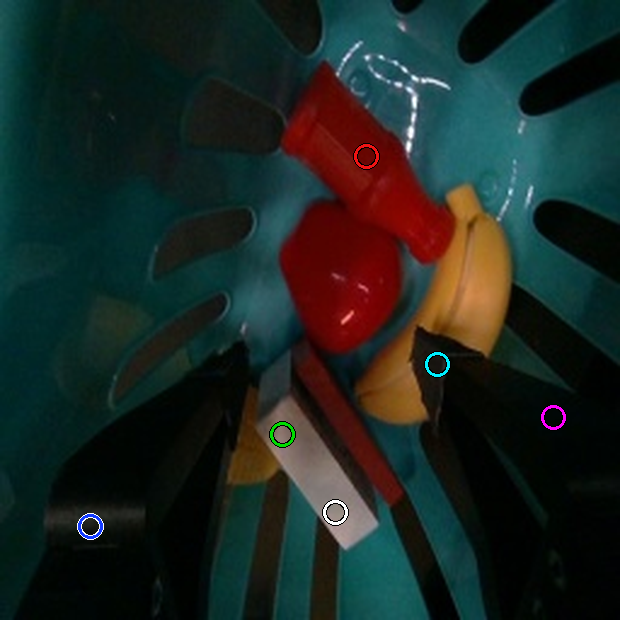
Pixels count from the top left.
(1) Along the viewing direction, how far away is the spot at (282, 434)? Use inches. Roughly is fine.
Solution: Roughly 7 in
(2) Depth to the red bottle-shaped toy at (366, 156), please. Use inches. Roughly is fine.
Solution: Roughly 5 in
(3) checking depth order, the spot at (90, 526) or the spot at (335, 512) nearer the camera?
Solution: The spot at (90, 526)
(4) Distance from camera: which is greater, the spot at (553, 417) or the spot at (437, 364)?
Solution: The spot at (437, 364)
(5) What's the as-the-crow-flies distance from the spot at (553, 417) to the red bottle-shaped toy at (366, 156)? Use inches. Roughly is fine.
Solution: Roughly 3 in
